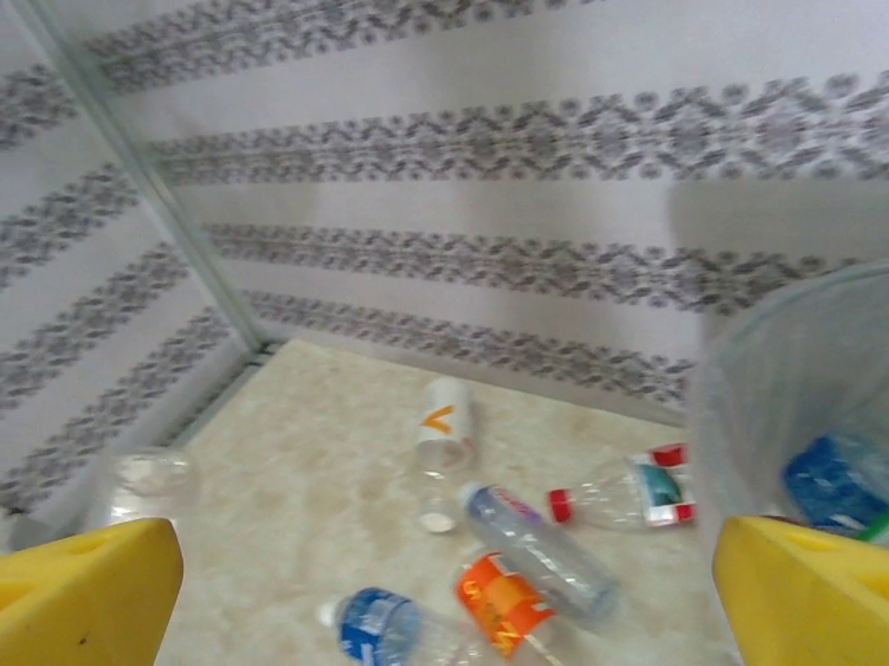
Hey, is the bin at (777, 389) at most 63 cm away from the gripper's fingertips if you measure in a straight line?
yes
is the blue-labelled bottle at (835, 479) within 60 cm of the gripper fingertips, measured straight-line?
yes
